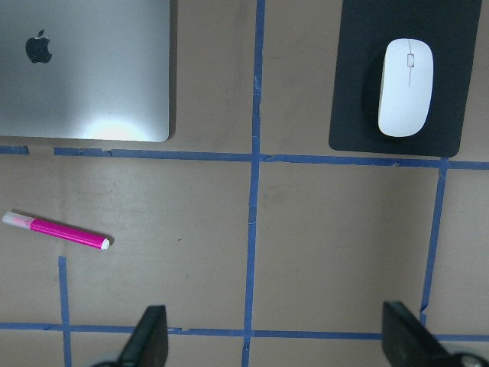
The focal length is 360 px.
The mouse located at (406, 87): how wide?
around 0.061 meters
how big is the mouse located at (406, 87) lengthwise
around 0.113 meters
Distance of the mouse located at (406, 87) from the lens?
around 0.409 meters
